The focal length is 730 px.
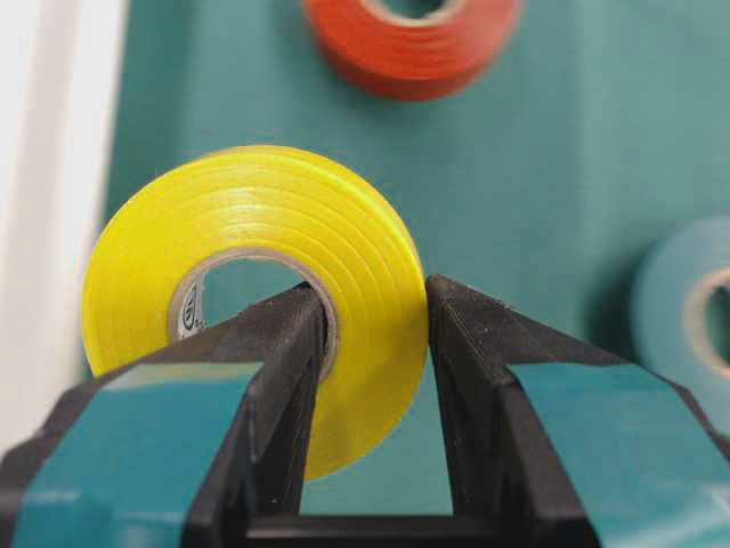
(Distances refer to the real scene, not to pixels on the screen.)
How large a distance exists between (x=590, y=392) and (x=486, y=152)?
0.605 ft

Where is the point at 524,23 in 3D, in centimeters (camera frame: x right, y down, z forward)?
(6.3, -9.0, 26.5)

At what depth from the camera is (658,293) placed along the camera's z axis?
0.751 feet

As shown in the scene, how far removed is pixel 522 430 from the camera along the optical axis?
0.076 metres

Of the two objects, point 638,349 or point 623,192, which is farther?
point 623,192

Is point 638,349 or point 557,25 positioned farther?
point 557,25

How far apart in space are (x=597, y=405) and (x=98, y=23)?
21.1 centimetres

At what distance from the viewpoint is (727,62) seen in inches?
10.55

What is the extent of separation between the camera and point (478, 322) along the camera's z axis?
10.8cm

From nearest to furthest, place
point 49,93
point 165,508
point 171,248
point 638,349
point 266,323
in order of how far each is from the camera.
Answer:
point 165,508, point 266,323, point 171,248, point 638,349, point 49,93

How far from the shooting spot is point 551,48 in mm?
264

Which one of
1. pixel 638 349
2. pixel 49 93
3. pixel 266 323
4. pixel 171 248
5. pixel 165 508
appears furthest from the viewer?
pixel 49 93

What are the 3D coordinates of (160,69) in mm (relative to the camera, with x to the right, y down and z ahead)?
(-67, -69, 251)

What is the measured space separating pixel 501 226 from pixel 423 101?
0.052 meters

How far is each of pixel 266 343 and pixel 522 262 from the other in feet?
0.533

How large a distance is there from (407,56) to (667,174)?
4.02 inches

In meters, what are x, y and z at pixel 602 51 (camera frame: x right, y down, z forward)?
(0.092, -0.079, 0.265)

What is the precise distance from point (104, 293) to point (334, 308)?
0.042m

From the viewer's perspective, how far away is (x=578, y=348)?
98 millimetres

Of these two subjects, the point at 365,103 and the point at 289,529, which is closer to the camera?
the point at 289,529

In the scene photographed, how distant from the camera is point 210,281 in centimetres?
23.8

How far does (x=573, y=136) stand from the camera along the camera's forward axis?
0.845 feet

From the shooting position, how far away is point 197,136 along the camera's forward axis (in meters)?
0.248
